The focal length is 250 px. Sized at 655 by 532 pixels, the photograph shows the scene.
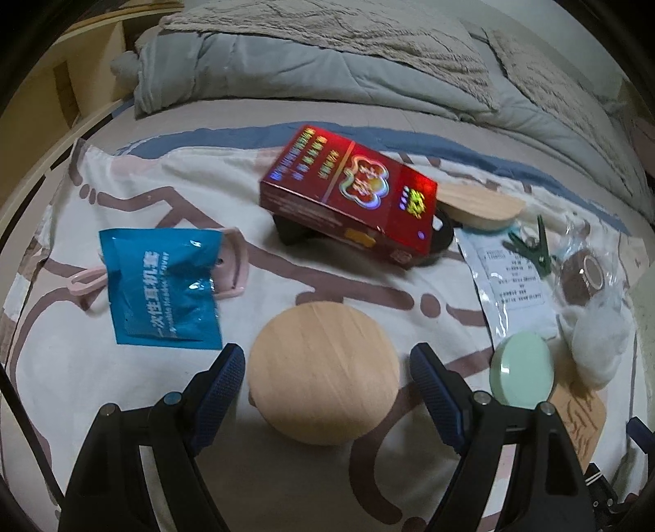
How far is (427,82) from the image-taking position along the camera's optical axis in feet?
1.051

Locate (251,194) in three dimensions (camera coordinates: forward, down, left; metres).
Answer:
(0.158, -0.058, 0.050)

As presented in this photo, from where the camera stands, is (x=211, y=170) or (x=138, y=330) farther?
(x=211, y=170)

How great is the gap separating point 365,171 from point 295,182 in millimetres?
38

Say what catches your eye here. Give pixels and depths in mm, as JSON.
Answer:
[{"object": "patterned cloth", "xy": [129, 378], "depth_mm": 96}, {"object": "round wooden lid", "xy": [324, 368], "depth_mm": 101}, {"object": "pale green disc", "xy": [522, 377], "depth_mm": 99}, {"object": "grey duvet", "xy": [328, 74], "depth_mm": 313}, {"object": "blue packet", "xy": [164, 287], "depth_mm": 96}, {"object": "red box", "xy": [348, 197], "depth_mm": 113}]

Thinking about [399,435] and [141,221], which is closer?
[399,435]

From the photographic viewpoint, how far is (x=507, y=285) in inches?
5.32

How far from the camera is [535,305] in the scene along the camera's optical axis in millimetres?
127

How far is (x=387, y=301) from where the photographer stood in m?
0.131

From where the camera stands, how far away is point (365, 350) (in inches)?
4.17

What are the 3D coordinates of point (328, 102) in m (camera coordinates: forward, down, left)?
(0.344, -0.299, -0.006)

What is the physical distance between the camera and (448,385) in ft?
0.252

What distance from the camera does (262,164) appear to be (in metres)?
0.161

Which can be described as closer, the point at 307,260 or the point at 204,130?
the point at 307,260

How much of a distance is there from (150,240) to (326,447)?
0.120m

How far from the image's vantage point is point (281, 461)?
0.289 feet

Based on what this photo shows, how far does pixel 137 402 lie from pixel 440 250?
0.630 ft
